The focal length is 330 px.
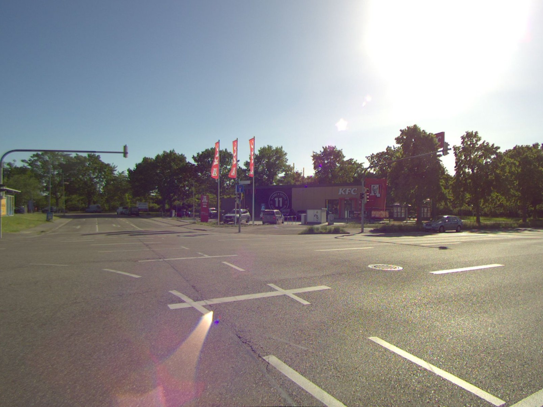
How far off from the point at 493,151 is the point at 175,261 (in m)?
45.9

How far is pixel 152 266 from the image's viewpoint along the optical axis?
8.28 meters

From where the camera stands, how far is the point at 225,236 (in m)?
19.8

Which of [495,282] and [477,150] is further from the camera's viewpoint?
[477,150]

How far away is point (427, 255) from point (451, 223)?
858 inches

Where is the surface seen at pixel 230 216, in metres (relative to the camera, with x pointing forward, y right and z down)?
(39.49, -4.78, 1.49)

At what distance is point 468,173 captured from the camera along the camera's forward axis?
43684 mm

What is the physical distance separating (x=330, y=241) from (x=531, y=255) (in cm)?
748

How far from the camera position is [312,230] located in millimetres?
25613

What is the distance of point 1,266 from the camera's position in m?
8.42

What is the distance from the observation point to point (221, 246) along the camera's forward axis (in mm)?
13705

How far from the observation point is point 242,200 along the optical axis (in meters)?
57.8

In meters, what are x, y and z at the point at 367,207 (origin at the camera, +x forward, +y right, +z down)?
(41.08, 11.99, 0.46)

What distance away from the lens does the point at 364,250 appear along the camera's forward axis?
11.8 metres

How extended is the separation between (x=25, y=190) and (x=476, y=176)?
8696 cm

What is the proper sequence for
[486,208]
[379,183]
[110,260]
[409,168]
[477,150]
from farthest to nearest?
[486,208] > [379,183] > [477,150] > [409,168] > [110,260]

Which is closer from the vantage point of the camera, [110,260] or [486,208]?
[110,260]

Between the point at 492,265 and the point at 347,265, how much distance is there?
394 cm

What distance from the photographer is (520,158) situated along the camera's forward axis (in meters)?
46.5

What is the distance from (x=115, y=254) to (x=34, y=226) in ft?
84.3

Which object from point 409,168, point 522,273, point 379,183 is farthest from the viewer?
point 379,183

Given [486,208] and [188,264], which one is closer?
[188,264]

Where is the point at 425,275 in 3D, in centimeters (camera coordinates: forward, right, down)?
(729, 344, 154)
